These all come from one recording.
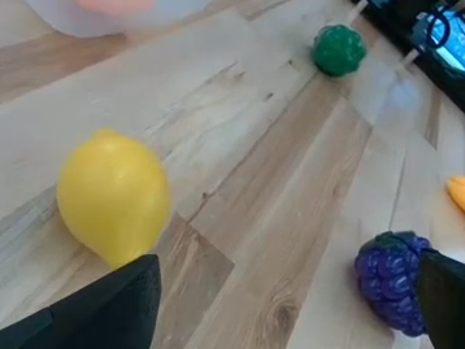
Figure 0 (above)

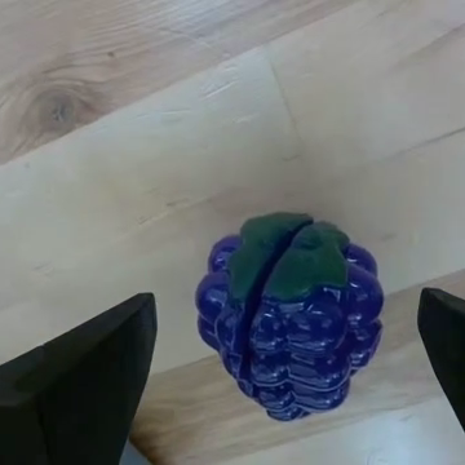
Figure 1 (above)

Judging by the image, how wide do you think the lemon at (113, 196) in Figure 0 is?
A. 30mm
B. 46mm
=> B
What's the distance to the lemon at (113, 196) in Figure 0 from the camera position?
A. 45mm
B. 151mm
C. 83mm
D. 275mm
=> B
